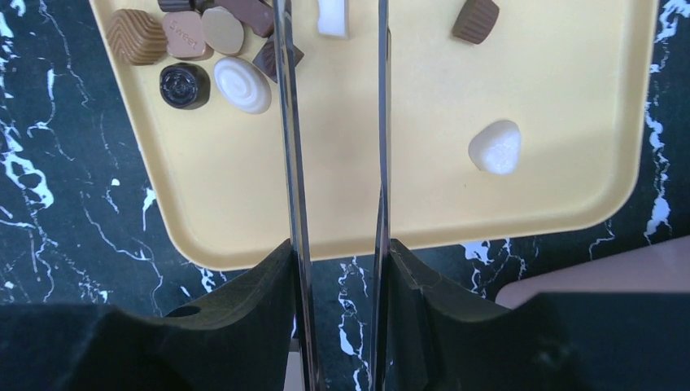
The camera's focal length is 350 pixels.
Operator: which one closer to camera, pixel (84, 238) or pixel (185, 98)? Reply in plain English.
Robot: Pixel (185, 98), it seems.
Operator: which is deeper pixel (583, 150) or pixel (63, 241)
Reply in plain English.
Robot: I'd go with pixel (63, 241).
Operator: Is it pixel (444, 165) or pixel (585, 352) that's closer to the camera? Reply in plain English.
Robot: It's pixel (585, 352).
